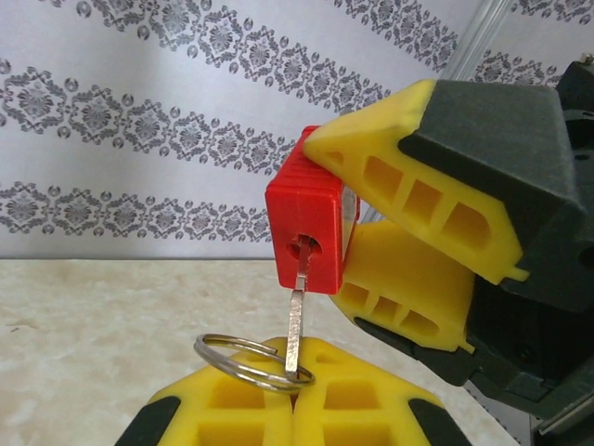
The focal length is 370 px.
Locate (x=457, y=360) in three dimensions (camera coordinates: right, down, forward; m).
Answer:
(0.047, 0.038, 0.103)

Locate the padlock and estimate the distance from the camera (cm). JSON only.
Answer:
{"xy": [303, 233], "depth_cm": 10.4}

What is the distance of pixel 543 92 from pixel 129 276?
1.718 ft

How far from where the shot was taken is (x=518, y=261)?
7.5 cm

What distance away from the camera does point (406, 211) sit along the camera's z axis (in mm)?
90

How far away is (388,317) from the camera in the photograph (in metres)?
0.117

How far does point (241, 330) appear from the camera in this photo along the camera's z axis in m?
0.515

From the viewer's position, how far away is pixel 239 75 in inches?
19.55

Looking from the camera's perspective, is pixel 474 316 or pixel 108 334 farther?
pixel 108 334

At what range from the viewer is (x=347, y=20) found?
0.536 meters

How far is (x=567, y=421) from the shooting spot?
0.099 m

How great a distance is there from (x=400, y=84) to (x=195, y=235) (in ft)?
1.485

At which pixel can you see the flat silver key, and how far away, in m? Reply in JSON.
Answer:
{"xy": [297, 316], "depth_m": 0.089}

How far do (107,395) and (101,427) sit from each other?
3.3 centimetres

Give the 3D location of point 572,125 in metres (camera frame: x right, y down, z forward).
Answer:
(0.079, -0.028, 0.101)

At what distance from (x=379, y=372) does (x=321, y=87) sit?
562 mm

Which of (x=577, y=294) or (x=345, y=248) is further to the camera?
(x=345, y=248)

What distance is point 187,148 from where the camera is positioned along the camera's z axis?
20.19 inches

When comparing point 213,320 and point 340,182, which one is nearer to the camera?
point 340,182
